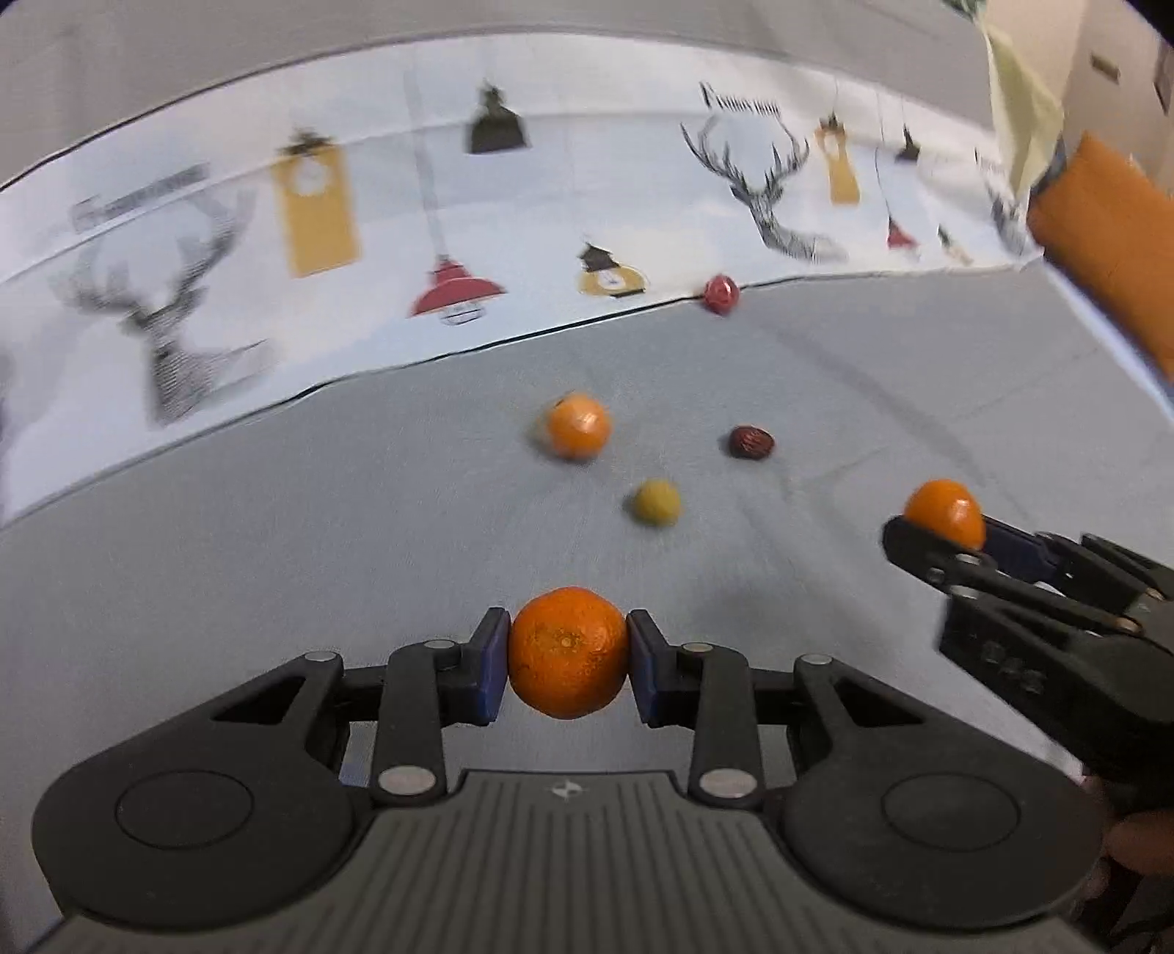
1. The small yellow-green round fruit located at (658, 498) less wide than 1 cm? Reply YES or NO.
NO
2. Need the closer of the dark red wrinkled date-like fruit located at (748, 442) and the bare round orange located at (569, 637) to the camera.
bare round orange
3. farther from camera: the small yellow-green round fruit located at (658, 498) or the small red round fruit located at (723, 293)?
small red round fruit
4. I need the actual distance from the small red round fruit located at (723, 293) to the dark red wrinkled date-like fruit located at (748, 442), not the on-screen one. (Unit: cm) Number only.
17
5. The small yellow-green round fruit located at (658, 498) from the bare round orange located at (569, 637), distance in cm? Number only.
19
